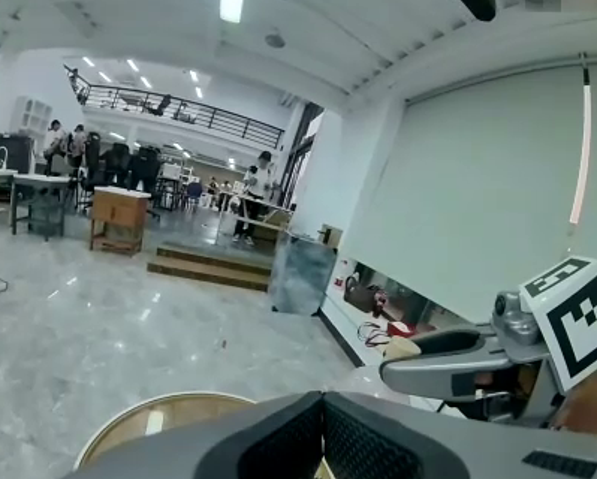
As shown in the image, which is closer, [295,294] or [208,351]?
[208,351]

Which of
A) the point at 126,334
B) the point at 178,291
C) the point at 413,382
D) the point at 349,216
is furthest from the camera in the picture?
the point at 349,216

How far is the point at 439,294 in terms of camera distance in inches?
52.74

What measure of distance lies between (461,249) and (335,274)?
50.13 inches

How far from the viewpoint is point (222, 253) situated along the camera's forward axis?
9.618 feet

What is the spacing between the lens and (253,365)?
131.8cm

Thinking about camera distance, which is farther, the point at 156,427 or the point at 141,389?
the point at 141,389

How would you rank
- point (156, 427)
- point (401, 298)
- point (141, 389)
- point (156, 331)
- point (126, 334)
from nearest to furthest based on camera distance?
point (156, 427)
point (141, 389)
point (126, 334)
point (156, 331)
point (401, 298)

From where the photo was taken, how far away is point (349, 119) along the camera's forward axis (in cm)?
296.9

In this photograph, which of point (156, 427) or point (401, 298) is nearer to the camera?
point (156, 427)

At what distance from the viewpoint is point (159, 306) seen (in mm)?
1683

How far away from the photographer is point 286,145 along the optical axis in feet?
14.58

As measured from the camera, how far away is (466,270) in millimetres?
1207

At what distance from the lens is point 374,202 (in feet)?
7.43

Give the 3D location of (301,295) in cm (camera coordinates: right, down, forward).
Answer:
(2.7, 57.3, 226.4)

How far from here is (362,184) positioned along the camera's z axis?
88.70 inches

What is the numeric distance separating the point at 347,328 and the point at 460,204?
1.35m

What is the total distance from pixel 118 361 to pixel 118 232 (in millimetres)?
2098

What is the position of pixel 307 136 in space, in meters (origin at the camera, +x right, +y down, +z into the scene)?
(0.153, -2.002, 4.335)

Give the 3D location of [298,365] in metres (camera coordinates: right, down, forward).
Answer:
(-0.011, 0.894, 1.441)

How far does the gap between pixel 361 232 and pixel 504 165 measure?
144.1 centimetres

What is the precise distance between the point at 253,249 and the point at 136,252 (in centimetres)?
167.2

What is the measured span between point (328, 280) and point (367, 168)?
1.23 metres
